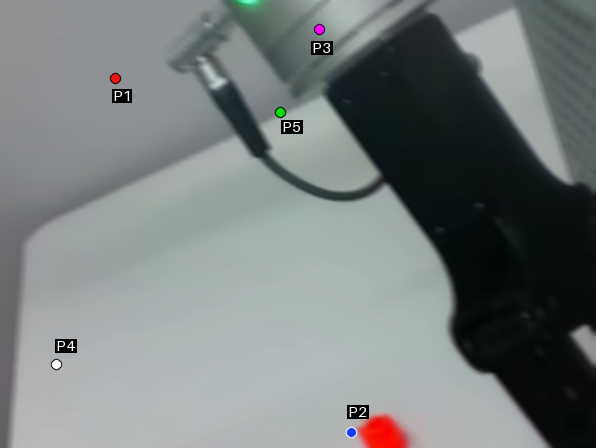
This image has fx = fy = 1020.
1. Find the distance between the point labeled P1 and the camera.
About 0.801 metres.
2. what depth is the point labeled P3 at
About 0.294 metres.
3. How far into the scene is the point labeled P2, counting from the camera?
About 0.466 metres.
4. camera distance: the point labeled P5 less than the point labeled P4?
No.
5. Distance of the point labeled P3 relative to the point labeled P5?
About 0.563 metres.
